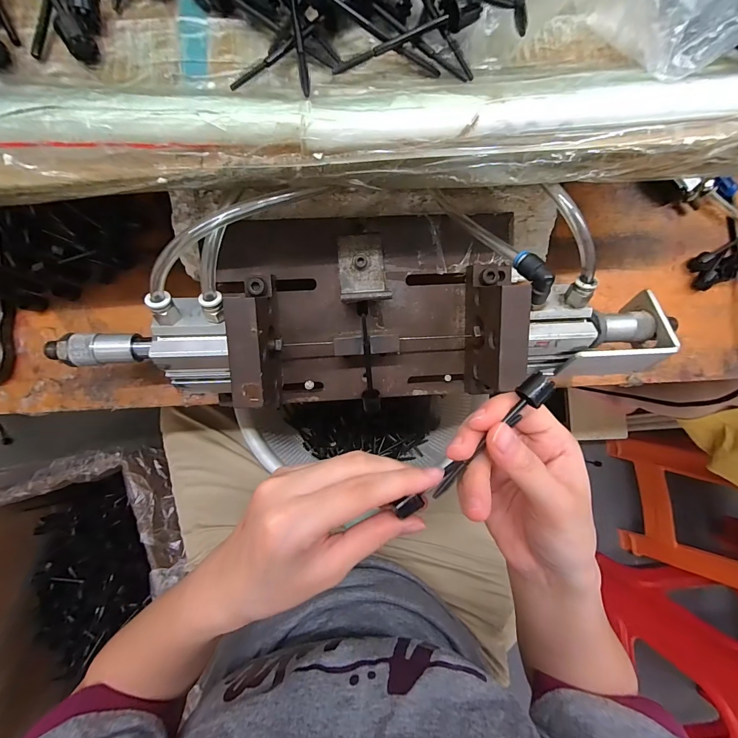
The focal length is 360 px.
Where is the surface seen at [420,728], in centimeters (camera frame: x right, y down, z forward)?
(3.2, 22.3, 22.1)

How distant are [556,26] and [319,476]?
0.968 feet

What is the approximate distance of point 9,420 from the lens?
0.958 m

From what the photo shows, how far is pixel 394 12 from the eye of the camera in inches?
7.82

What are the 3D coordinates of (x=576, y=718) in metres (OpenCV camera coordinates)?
(0.141, 0.237, 0.241)

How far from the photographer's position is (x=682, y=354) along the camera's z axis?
1.128 feet

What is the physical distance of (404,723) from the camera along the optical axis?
22.2 centimetres

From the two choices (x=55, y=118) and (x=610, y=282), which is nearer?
(x=55, y=118)

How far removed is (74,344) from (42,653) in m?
0.715

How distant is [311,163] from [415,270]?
4.80 inches

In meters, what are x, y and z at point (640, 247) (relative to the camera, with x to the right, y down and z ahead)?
(0.268, -0.120, 0.352)

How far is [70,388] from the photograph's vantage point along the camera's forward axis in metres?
0.314

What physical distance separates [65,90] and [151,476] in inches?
21.40

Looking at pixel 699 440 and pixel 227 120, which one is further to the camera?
pixel 699 440

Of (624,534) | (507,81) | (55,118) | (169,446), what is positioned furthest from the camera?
(624,534)

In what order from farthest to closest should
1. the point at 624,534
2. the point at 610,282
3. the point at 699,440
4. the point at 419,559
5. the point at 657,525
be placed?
the point at 624,534 → the point at 657,525 → the point at 699,440 → the point at 419,559 → the point at 610,282

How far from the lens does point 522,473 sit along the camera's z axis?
0.612 feet

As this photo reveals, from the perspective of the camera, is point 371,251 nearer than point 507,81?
No

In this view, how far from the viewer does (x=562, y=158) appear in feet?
0.667

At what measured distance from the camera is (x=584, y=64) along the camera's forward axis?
0.210 meters

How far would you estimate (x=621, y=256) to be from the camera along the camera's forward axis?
350 millimetres

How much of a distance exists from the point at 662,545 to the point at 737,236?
89.8cm

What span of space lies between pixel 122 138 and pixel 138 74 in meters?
0.050
